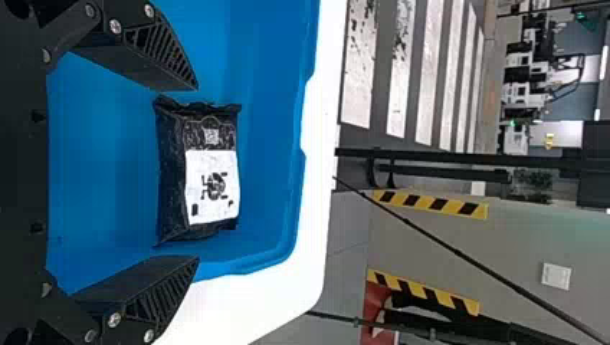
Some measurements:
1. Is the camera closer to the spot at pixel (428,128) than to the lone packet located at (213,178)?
No.
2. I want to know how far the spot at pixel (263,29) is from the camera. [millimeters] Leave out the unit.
356
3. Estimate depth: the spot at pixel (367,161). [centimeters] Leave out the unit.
236.7
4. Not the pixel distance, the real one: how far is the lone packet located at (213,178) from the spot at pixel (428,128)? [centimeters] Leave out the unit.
351.3
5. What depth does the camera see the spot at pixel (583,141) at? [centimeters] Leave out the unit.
121.1
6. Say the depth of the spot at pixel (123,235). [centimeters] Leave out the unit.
26.2
